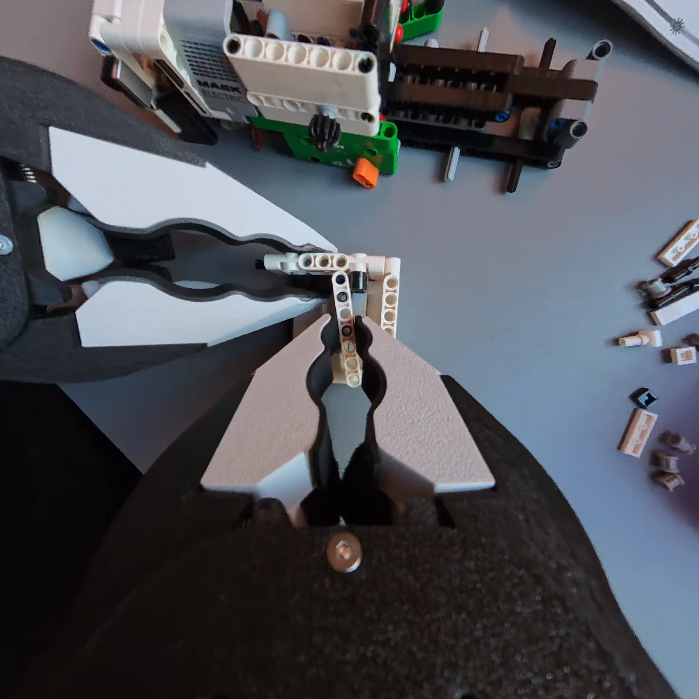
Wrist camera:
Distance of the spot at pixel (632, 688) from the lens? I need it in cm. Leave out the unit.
3.9
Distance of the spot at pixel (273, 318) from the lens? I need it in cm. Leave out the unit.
13.9
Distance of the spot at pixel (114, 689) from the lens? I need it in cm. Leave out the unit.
3.7
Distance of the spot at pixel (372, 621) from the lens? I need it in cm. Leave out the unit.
4.2
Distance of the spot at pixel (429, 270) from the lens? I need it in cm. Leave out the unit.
16.1
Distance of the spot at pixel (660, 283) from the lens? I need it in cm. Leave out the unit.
14.2
